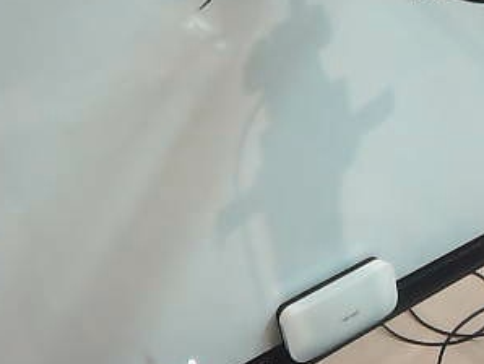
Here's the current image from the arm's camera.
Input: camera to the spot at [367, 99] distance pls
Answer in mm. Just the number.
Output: 687
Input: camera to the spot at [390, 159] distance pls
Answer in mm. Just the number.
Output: 728
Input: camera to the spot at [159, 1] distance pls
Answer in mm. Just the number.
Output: 564
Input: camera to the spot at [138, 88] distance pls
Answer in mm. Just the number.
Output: 583
